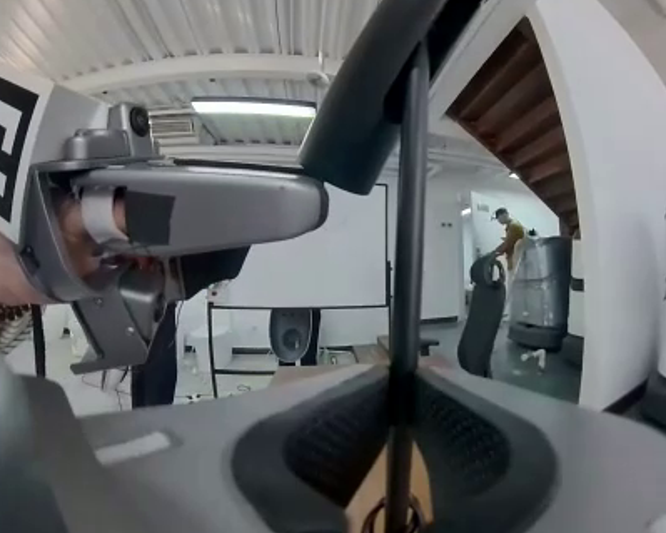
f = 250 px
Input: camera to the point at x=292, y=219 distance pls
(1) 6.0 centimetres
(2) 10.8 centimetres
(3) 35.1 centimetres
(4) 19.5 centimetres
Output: 2
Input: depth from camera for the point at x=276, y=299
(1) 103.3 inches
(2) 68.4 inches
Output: 2
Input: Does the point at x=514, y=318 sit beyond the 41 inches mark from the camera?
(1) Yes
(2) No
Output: 1
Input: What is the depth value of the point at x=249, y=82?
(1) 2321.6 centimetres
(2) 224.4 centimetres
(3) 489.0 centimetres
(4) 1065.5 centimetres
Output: 2
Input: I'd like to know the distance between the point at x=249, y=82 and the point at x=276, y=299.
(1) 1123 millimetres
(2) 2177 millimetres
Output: 2
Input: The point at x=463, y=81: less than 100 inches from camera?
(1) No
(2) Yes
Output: 2
